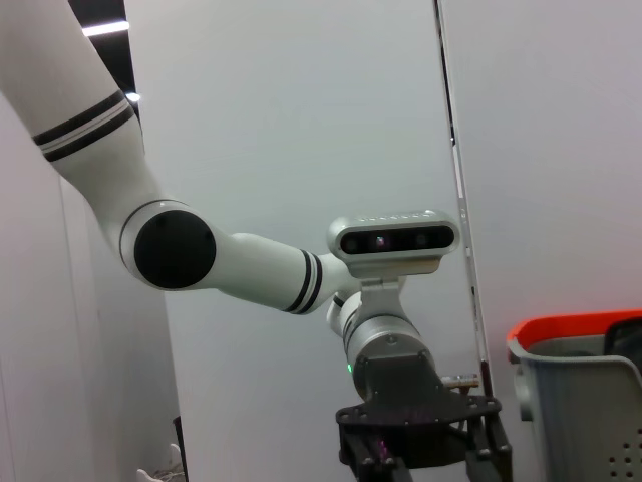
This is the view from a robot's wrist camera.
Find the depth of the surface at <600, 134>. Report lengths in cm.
approximately 68.2 centimetres
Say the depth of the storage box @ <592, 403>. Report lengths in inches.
approximately 16.8 inches
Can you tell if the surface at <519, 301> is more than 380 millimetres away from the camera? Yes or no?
yes
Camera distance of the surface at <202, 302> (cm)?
approximately 76.3 centimetres
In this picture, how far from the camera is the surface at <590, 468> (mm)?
approximately 428 millimetres
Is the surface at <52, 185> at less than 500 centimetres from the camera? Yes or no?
yes
